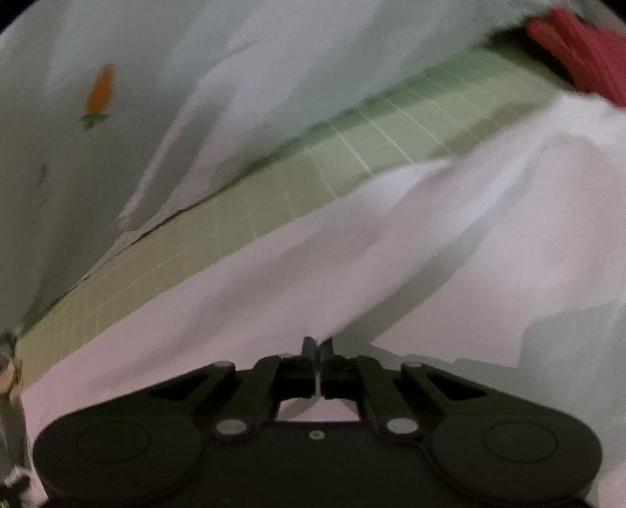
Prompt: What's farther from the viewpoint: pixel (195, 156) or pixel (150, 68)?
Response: pixel (195, 156)

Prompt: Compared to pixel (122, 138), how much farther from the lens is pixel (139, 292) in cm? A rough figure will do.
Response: 5

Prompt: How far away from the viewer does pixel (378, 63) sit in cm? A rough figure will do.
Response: 25

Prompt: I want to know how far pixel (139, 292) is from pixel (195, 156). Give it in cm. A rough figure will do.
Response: 16

